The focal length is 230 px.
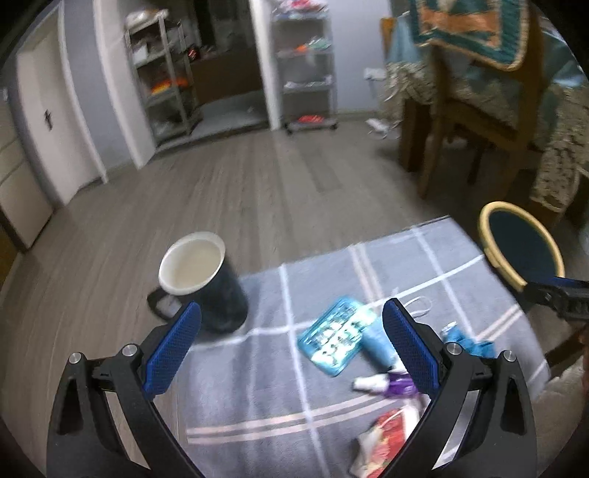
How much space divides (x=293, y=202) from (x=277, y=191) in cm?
11.2

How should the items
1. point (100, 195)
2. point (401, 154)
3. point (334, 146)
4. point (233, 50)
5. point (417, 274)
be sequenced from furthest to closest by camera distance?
point (233, 50)
point (100, 195)
point (334, 146)
point (401, 154)
point (417, 274)

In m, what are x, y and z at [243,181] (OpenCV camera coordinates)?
(-0.224, -0.272, 1.008)

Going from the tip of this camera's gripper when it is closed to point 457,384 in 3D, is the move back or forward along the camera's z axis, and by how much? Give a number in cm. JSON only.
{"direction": "back", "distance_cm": 8.6}

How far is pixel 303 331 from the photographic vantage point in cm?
27.7

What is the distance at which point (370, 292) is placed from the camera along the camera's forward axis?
305 millimetres

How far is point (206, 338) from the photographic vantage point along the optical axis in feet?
0.91

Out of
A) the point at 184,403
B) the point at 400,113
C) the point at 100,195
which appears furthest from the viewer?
the point at 100,195

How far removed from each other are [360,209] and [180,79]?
6.476 ft

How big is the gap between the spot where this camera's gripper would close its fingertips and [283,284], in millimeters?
200

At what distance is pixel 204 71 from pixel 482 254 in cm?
352.4

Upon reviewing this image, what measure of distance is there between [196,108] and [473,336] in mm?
2839

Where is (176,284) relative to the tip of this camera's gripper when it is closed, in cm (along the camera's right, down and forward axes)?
(-13.1, 1.5, 10.0)

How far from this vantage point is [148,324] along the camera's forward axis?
541 mm

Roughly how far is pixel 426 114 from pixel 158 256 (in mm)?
1196

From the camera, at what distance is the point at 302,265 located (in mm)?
348

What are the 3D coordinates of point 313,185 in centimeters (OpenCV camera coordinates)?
(9.0, -22.9, 91.6)

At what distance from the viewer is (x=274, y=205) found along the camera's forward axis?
2.785ft

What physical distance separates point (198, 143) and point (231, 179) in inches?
32.16

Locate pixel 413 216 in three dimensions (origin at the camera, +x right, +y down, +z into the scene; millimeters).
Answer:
(438, -87, 730)

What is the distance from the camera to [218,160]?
1.22m

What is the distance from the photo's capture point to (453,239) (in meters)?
0.34

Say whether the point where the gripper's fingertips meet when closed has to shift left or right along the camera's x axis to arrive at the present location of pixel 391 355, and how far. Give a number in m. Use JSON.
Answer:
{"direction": "right", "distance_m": 0.107}

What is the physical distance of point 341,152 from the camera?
1.12m

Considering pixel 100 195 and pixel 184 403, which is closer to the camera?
pixel 184 403

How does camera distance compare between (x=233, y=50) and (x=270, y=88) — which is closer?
(x=270, y=88)
